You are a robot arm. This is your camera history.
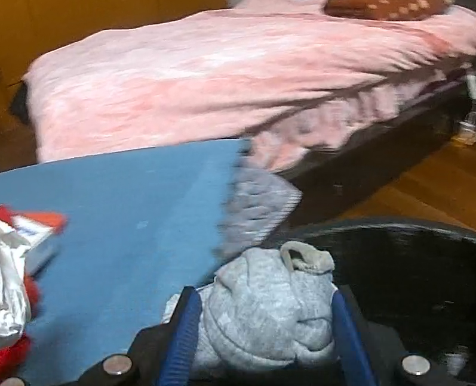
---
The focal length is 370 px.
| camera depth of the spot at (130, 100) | 76cm |
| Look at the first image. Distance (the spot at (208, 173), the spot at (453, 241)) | 30cm |
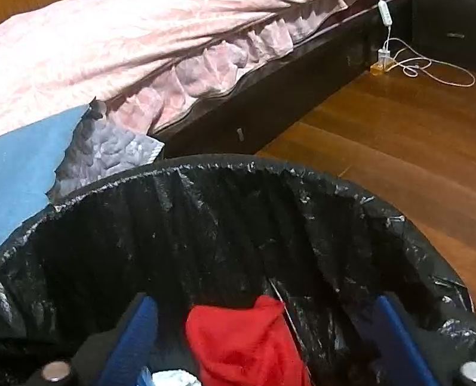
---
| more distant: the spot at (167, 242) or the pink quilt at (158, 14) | the pink quilt at (158, 14) |
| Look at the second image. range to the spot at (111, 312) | 31cm |
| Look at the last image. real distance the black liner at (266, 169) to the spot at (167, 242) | 11cm |
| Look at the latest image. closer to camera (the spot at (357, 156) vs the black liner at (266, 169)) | the black liner at (266, 169) |
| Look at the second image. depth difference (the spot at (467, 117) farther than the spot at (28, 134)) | 61cm |
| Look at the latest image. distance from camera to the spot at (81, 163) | 46cm |
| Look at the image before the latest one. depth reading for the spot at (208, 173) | 47cm |
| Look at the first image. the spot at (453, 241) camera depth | 29cm |
